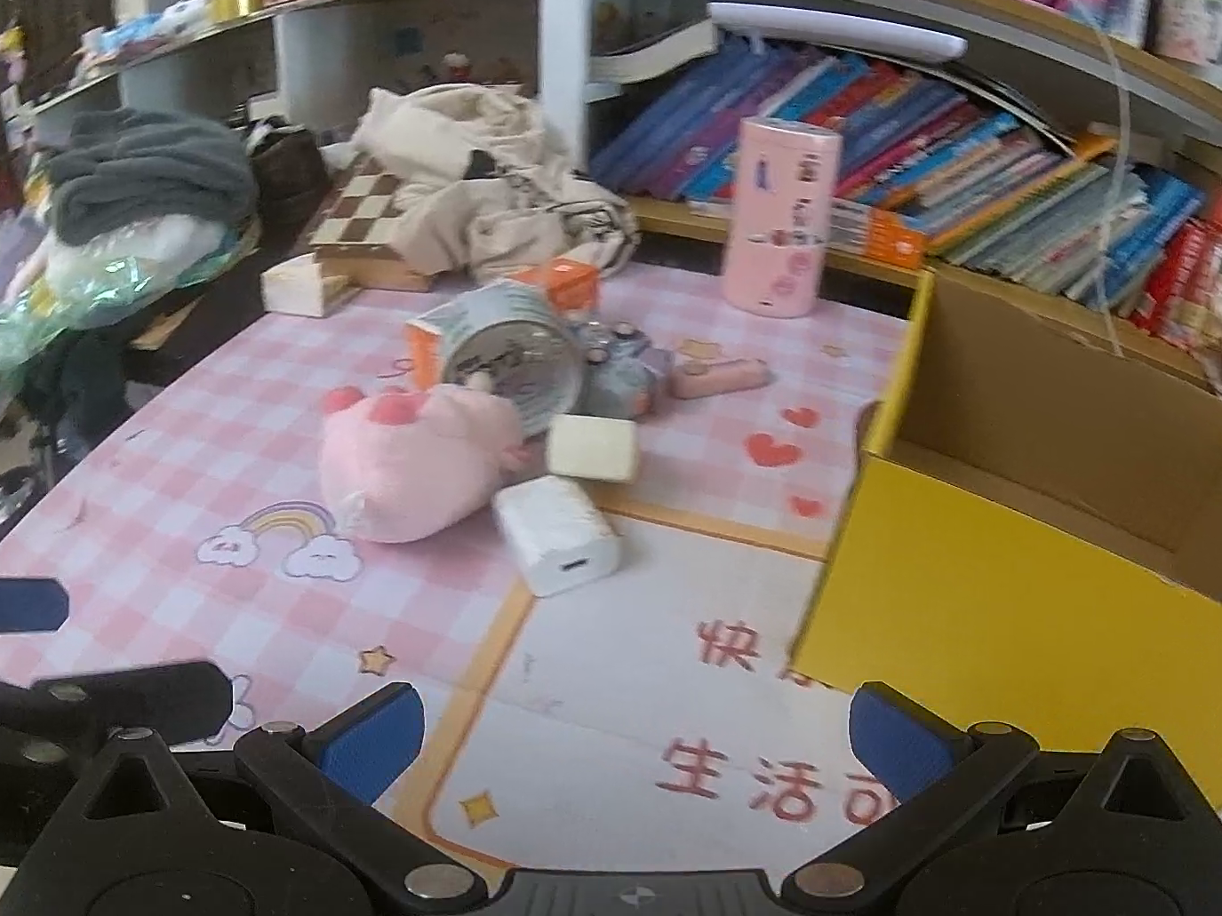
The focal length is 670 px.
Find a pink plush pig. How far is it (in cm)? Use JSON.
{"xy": [405, 463], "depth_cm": 28.0}
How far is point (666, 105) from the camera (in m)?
0.584
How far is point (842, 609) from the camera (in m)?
0.245
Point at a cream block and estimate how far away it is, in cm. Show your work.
Position in the image: (592, 446)
Endpoints: (546, 444), (639, 453)
Apparent size = √((639 − 546)² + (453 − 444)²) = 93 px
True size ≈ 4.6 cm
Depth = focal length × true size / apparent size = 670 × 4.6 / 93 = 33.1 cm
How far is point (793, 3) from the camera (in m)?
0.563
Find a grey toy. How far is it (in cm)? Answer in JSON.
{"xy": [623, 374], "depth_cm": 39.0}
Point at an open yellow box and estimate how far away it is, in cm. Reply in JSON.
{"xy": [1064, 577], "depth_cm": 19.3}
